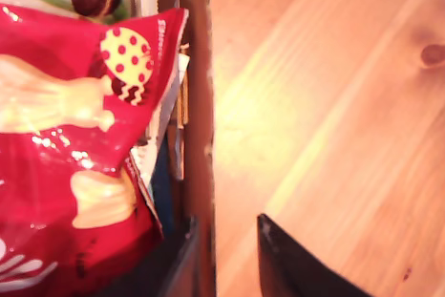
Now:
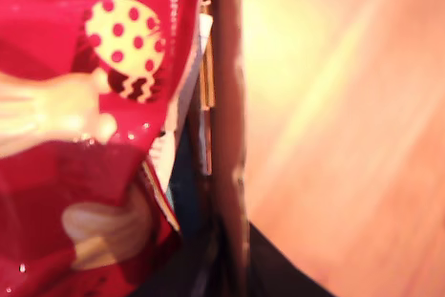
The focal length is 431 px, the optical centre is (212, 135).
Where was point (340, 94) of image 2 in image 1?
[322, 160]
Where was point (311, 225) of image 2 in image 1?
hidden
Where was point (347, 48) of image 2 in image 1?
[329, 125]
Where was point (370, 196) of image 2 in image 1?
[344, 246]
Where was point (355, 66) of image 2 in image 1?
[335, 140]
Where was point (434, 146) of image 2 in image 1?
[395, 210]
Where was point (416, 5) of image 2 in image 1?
[382, 99]
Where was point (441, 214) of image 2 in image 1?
[400, 267]
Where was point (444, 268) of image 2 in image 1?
out of view
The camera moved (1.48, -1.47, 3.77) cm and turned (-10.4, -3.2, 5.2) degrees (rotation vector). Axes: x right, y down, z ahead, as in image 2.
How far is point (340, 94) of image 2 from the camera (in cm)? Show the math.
Match in image 1: (322, 160)
Lens distortion: small
Corrected for the turn = (322, 160) rotated by (10.4, 3.2, -5.2) degrees = (347, 70)
Disparity in y = 70 - 94 = -24 px
Pixels from centre = 70 - 135 = -65 px
Depth = (focal length × move down - pixels from centre × move ahead) / disparity = (431 × (-1.47) - (-65) × 3.77) / (-24) = (-633.57 - (-245.05)) / (-24) = -388.52 / (-24) = 16.2 cm
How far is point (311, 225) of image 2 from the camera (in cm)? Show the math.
Match in image 1: hidden, so can't triangulate
Depth ≈ 16.2 cm
